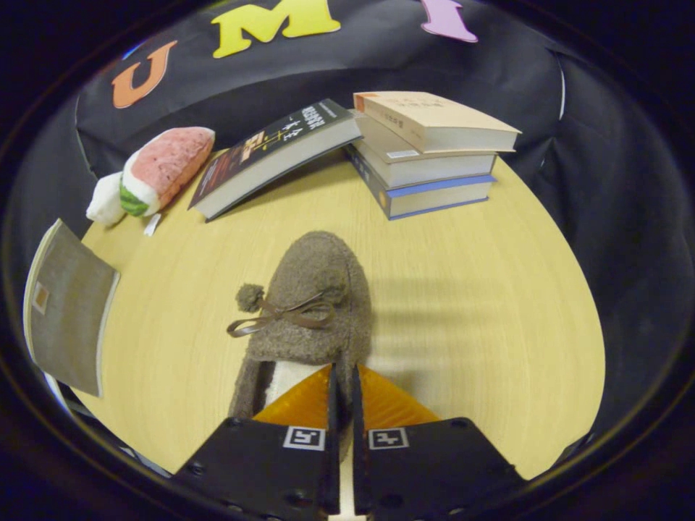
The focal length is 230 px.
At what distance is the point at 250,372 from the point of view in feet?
0.468

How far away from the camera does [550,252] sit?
0.202 m

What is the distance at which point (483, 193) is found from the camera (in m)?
0.254

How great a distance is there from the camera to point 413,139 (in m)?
0.206

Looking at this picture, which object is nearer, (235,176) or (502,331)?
(502,331)

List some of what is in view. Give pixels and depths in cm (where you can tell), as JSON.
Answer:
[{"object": "light wooden table", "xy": [477, 318], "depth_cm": 17.5}, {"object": "thin grey booklet", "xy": [69, 307]}, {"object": "plush watermelon slice", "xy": [163, 169]}, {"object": "small pompom", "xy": [250, 297]}, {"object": "thin brown ribbon bow", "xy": [289, 316], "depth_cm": 15.5}, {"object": "dark-covered book", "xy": [271, 155], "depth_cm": 25.1}]

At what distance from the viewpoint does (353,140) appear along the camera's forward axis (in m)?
0.253

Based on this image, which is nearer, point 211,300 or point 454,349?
point 454,349

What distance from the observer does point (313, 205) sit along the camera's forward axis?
0.950 feet

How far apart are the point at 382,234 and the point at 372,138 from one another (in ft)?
0.445

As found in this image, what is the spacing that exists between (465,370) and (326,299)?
129 millimetres

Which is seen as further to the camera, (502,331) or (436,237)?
(436,237)

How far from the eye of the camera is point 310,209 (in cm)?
28.6

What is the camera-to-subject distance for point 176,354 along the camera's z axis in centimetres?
17.9

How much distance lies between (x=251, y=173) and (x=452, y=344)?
0.312 metres

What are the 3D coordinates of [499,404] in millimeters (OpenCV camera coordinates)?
(123, 135, 121)

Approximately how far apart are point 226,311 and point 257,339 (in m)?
0.082

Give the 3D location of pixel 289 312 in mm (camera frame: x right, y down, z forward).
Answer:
(-41, 42, 156)
